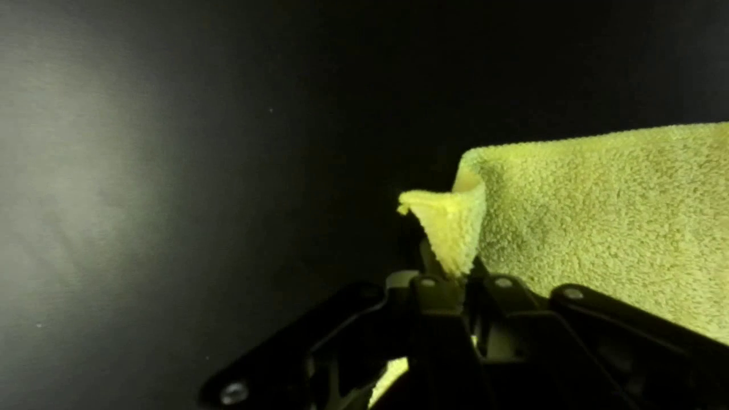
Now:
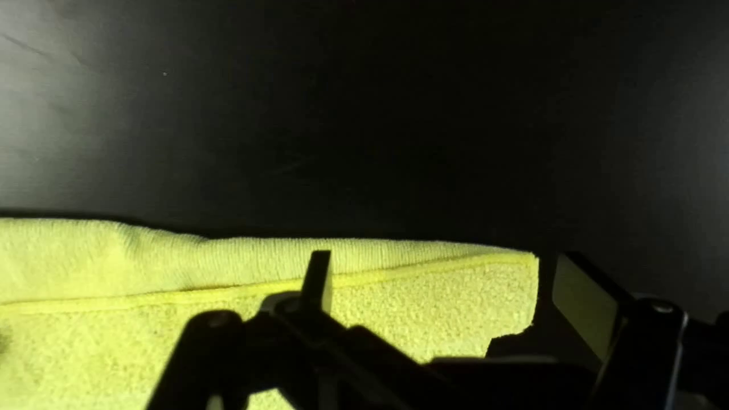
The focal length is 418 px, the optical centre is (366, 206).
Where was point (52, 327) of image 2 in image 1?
out of view
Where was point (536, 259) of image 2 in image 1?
out of view
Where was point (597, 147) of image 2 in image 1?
out of view
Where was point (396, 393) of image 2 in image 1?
on the gripper
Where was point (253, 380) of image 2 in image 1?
on the gripper
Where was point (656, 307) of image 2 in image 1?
on the gripper
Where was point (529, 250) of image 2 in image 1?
out of view
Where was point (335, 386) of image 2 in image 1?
on the gripper
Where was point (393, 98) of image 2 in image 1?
out of view
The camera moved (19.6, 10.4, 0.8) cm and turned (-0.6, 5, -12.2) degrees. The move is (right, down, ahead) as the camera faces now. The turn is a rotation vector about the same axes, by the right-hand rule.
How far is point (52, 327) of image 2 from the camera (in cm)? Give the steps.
Same point in image 1: out of view, so can't triangulate
Estimated depth ≈ 21.9 cm
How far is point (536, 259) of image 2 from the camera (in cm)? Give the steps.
Same point in image 1: out of view, so can't triangulate
Estimated depth ≈ 23.4 cm
